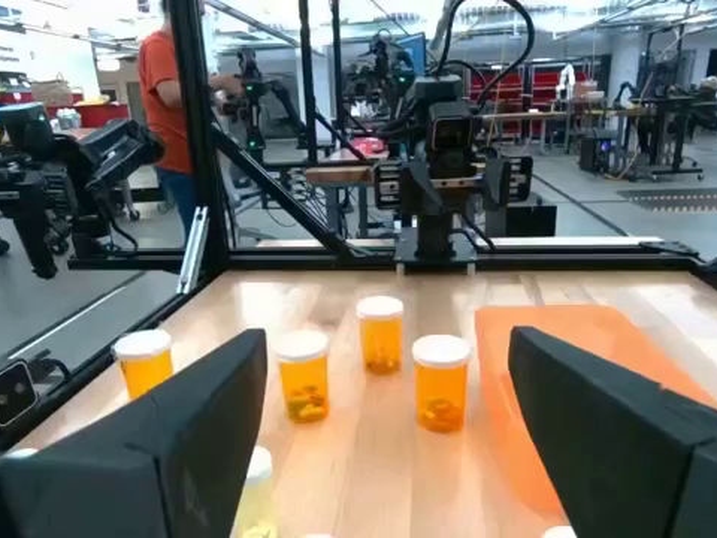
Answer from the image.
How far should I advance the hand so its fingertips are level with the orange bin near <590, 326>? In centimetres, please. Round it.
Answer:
30 cm.
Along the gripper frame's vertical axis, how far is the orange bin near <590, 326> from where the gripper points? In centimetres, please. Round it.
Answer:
Down: 15 cm.
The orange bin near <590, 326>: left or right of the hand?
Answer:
Right.
